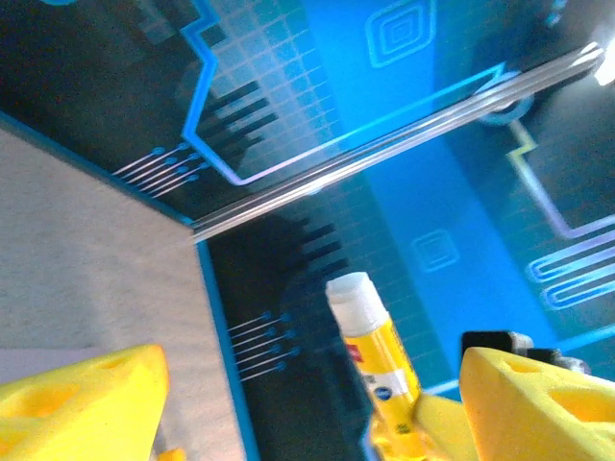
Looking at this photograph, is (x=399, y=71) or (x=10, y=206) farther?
(x=399, y=71)

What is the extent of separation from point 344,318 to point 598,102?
86.5cm

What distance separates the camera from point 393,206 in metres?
0.816

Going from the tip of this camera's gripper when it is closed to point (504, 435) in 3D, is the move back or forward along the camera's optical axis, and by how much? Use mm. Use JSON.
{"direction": "back", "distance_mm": 20}

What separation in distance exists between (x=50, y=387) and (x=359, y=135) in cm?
79.3

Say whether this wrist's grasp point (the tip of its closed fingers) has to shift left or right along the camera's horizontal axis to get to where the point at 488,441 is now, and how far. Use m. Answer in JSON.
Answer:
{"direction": "right", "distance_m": 0.038}

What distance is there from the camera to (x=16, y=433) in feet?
0.196

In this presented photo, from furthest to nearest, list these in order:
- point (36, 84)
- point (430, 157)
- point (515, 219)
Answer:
1. point (430, 157)
2. point (515, 219)
3. point (36, 84)

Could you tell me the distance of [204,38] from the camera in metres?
0.494

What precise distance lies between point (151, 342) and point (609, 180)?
2.843 feet

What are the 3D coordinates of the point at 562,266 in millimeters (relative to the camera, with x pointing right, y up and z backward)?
(474, -68, -688)

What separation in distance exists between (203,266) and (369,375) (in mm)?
738

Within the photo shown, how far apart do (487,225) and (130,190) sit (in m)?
0.696

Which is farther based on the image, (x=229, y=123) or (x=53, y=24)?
(x=229, y=123)

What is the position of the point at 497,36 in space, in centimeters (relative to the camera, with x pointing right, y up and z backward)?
(34.3, 35.1, -66.9)

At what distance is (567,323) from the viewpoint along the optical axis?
2.169 ft

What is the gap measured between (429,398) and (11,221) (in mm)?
467

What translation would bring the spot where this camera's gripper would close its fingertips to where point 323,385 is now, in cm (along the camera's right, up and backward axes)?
(3.1, -27.8, -65.5)

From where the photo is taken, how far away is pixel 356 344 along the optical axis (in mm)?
178

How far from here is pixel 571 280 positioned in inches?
26.67

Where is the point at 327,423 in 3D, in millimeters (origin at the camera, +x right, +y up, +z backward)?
(39, -376, -725)

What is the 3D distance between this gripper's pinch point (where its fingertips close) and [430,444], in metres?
0.118

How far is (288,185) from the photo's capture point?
0.871 meters

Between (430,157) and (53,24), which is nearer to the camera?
(53,24)

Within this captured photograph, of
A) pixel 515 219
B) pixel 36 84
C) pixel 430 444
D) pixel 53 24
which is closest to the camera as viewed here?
pixel 430 444

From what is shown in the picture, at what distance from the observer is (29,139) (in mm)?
496

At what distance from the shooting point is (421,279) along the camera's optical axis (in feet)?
2.481
